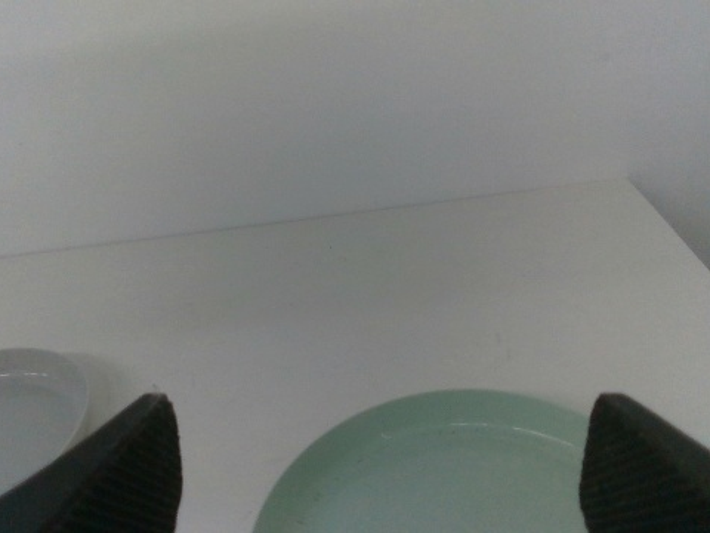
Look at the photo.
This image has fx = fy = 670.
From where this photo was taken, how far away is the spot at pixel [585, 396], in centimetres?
About 37.4 cm from the camera.
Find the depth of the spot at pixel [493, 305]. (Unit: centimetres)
46.9 cm.
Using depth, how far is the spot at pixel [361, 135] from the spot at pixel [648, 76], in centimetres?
Somewhere around 25.0 cm.
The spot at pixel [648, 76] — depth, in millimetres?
Roughly 583 mm.
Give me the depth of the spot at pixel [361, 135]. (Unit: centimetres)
Around 60.6 cm.
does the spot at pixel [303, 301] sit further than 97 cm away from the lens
No.
